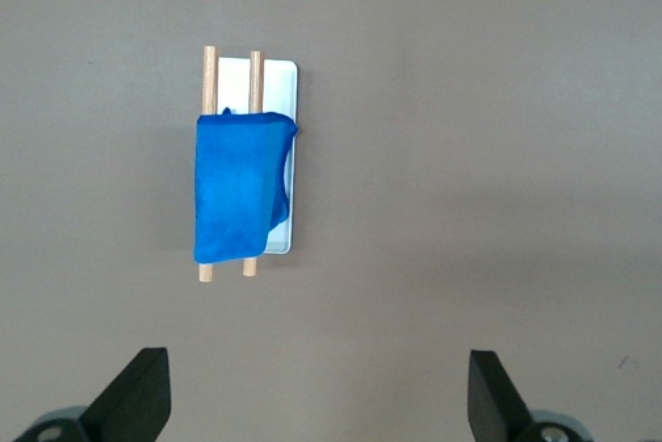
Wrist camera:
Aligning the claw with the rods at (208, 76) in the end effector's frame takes 132 millimetres to the left and 142 millimetres up.
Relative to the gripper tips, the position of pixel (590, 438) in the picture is lower.
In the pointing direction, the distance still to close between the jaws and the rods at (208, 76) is 352 millimetres.
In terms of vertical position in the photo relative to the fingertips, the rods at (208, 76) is further up.
